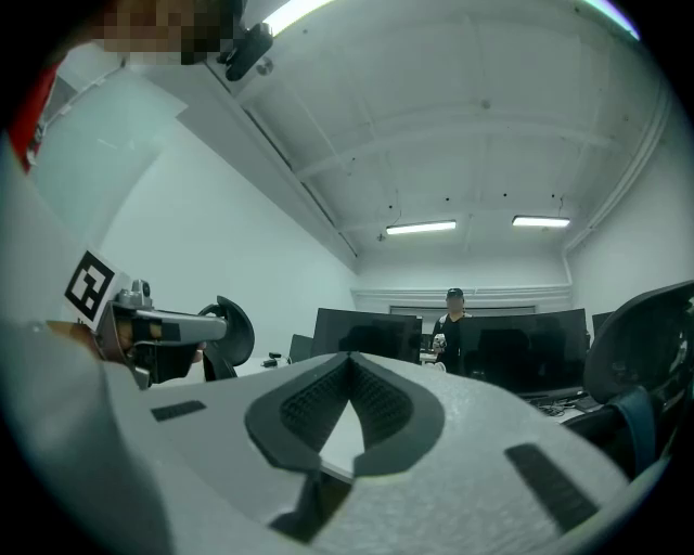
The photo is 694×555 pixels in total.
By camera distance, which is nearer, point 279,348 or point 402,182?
point 279,348

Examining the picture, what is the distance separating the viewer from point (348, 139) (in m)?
1.94

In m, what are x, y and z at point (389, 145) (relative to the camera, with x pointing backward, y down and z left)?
(-1.779, -1.675, -0.538)

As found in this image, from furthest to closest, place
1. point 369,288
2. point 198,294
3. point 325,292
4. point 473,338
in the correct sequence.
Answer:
point 369,288 > point 325,292 > point 198,294 > point 473,338

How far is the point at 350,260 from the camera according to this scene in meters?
4.25

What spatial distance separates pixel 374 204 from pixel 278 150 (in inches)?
77.38

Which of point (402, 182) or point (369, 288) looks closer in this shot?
point (402, 182)

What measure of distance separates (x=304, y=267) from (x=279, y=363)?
176.9 cm

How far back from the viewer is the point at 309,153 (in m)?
2.26

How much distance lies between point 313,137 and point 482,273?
3.95 meters

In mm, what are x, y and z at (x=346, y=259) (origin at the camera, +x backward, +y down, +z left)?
(-4048, -361, 51)

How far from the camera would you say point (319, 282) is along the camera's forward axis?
2946mm

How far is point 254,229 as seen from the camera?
1.87 meters

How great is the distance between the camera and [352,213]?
335.8cm

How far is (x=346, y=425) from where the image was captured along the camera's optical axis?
0.48m

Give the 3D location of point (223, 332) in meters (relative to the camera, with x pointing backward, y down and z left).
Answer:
(-0.165, 0.071, 0.152)

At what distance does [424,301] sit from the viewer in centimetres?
345.5

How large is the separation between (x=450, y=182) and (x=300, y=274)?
282.6 cm

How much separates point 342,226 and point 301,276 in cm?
170.8

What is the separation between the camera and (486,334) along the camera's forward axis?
20.52 inches

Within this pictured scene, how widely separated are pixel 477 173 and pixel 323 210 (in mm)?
2866

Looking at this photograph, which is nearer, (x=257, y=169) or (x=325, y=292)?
(x=257, y=169)

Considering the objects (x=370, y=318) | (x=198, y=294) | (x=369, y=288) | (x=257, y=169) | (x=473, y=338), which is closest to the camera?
(x=473, y=338)
